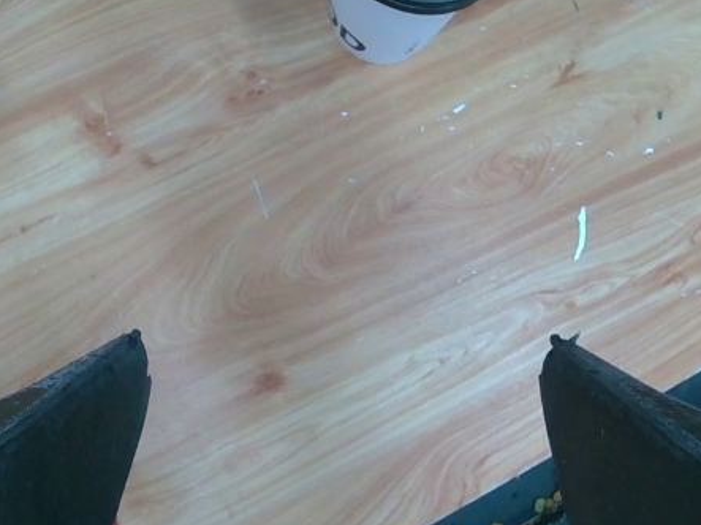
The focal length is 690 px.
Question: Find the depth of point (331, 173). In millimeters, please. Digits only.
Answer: 402

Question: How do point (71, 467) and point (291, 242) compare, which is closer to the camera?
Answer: point (71, 467)

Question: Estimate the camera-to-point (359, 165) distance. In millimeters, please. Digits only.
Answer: 405

